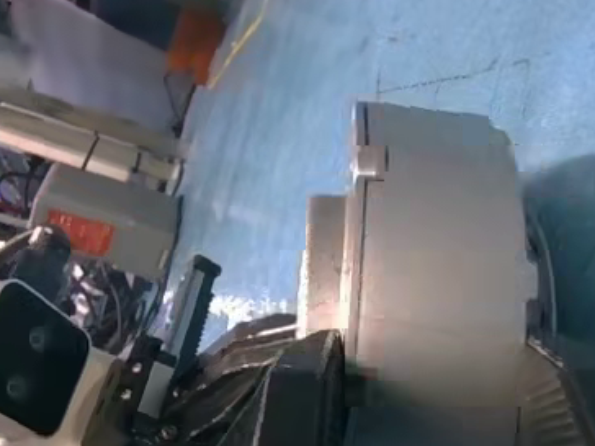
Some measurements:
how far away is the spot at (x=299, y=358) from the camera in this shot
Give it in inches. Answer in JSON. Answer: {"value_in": 3.2}
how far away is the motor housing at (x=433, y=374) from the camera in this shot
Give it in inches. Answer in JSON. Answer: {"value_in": 3.5}
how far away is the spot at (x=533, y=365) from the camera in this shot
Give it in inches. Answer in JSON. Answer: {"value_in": 3.2}
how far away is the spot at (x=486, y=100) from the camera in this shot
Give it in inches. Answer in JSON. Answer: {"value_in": 7.5}
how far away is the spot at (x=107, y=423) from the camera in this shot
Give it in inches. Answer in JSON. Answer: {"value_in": 8.5}
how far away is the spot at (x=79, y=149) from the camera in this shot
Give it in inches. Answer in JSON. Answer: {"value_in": 36.6}
